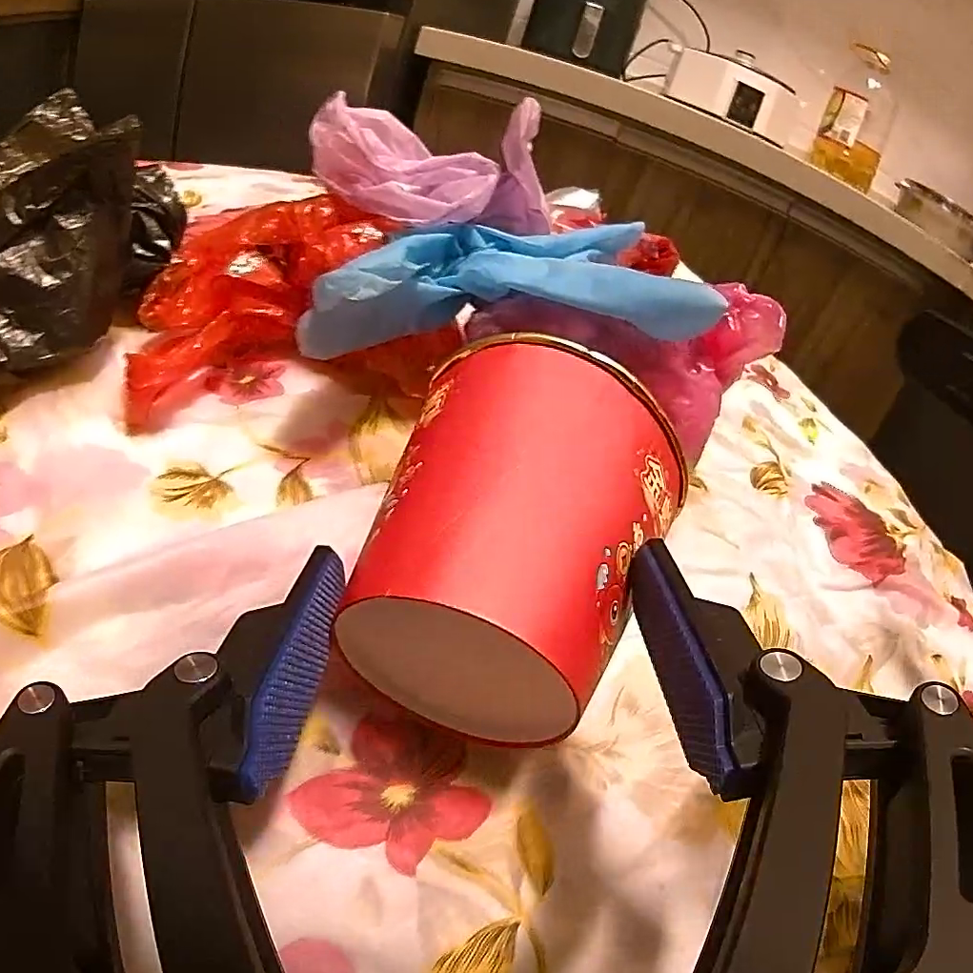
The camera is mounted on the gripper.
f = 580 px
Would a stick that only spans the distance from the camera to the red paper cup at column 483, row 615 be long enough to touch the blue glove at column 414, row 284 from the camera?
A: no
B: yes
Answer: A
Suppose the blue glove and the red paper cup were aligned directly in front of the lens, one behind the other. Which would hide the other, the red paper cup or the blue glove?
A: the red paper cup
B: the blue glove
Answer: A
